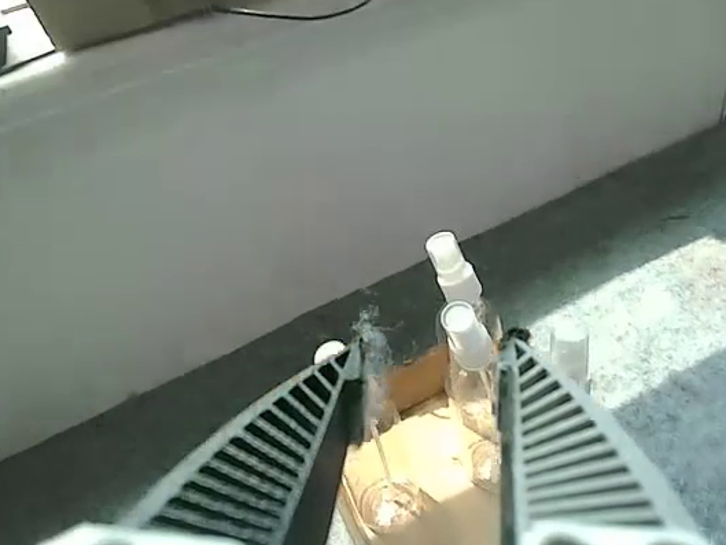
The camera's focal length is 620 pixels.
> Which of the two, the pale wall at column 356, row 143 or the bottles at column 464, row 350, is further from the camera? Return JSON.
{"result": "pale wall"}
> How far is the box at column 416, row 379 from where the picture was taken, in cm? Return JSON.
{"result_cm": 44}
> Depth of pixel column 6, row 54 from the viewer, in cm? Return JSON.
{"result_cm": 35}
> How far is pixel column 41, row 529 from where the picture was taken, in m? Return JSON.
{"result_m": 0.44}
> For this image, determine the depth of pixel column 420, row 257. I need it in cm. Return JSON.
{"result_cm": 58}
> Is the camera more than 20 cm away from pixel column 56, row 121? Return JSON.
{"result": true}
